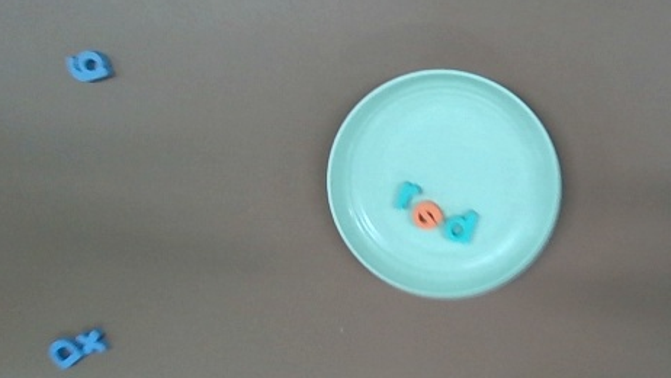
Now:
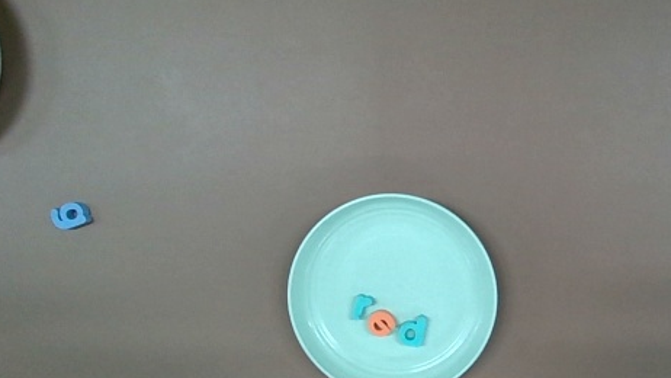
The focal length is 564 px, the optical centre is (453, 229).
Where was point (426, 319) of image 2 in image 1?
[476, 215]
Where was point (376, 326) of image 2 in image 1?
[421, 218]
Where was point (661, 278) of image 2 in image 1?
out of view
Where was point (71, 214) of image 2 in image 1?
[90, 64]
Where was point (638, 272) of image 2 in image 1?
out of view
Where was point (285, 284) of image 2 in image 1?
[325, 163]
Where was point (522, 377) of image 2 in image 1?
[572, 286]
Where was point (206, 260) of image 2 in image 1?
[239, 130]
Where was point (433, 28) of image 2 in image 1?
out of view
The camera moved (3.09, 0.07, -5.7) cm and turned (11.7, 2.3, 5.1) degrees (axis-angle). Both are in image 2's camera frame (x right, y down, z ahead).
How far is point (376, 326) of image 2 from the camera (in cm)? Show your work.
Same point in image 1: (421, 218)
Lens distortion: small
Without the rotation = (421, 218) rotated by (-11.7, -2.3, -5.1) degrees = (402, 338)
Parallax in x = 402 - 376 = 26 px
Pixels from centre = 402 - 453 = -51 px
Depth = (focal length * move right - pixels from centre * move ahead) / parallax = (564 * 3.09 - (-51) * (-5.7)) / 26 = (1742.76 - 290.7) / 26 = 1452.06 / 26 = 55.8 cm
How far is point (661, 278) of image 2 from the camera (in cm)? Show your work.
Same point in image 1: out of view, so can't triangulate
Estimated depth ~ 55.1 cm
